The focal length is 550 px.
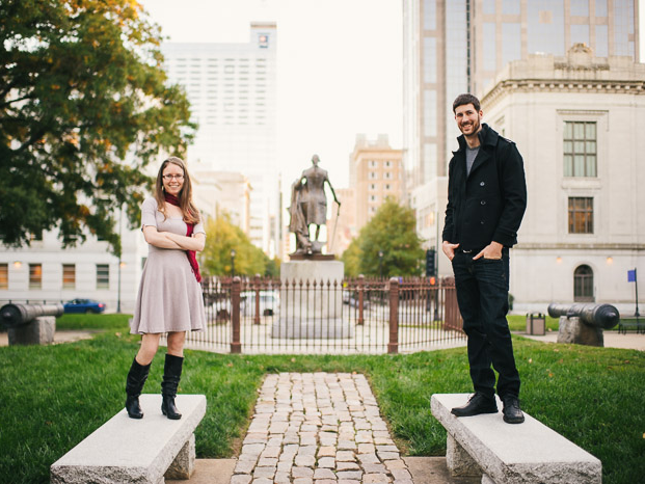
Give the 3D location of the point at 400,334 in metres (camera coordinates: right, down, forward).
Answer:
(2.17, 2.59, 15.46)

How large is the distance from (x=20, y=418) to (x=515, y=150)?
18.0 feet

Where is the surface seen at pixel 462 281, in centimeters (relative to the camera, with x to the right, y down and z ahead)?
(109, 31, 433)

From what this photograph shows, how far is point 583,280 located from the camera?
3827cm

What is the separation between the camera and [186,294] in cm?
430

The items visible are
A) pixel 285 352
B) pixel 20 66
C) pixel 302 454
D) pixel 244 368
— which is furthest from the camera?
pixel 20 66

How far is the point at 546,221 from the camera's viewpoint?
3823 centimetres

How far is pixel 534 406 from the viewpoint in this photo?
20.1 ft

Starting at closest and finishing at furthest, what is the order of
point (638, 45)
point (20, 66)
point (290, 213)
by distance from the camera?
point (290, 213), point (20, 66), point (638, 45)

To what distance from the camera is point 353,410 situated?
22.7 feet

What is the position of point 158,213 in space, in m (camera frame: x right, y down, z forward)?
(-1.31, -0.23, 4.43)

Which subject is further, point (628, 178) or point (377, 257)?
point (377, 257)

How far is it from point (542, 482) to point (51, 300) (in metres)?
44.2

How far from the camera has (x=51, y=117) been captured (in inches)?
724

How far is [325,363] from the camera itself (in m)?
9.95

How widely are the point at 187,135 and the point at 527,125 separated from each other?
25.7m

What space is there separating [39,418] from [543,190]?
37.8 metres

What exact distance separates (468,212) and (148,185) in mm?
19512

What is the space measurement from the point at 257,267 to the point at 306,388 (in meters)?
59.8

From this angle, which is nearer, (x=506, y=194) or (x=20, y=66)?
(x=506, y=194)

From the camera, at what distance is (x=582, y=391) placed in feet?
22.2

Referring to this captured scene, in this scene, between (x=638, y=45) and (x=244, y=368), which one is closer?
(x=244, y=368)

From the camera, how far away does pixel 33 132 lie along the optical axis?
19827mm
